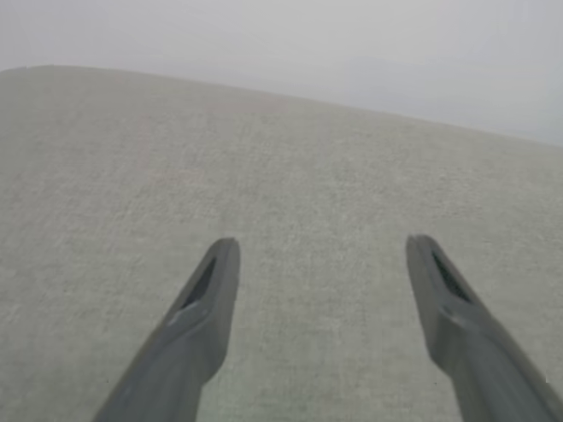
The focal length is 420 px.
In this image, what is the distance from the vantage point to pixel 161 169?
0.276 meters

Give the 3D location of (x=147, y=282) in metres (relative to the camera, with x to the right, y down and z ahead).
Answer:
(-0.064, 0.034, 0.211)

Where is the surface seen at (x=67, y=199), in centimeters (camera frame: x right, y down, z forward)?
(-12.2, -0.7, 25.1)

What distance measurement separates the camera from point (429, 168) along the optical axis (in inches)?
11.19

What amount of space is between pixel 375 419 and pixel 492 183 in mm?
183

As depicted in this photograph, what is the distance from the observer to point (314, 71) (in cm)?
52.9

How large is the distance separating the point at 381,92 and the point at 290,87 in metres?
0.122

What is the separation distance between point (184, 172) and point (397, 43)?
14.15 inches

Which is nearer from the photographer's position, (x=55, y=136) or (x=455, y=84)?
(x=55, y=136)

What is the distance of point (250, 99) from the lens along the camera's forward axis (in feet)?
1.153

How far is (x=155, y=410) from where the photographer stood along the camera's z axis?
6.5cm

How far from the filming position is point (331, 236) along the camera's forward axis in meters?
0.236

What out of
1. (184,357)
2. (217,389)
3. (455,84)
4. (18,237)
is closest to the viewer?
(184,357)

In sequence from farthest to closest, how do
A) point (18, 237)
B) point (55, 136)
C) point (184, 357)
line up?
point (55, 136), point (18, 237), point (184, 357)

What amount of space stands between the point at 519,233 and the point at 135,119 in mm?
279

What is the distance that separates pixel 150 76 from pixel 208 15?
0.521 feet

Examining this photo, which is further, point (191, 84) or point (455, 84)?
point (455, 84)

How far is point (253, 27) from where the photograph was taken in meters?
0.497

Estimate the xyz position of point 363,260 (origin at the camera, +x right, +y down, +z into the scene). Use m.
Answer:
(0.044, 0.026, 0.224)

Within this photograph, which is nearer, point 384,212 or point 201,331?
point 201,331

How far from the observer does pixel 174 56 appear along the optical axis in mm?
525

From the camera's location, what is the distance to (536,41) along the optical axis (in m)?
0.487

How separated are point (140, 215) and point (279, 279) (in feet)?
0.293
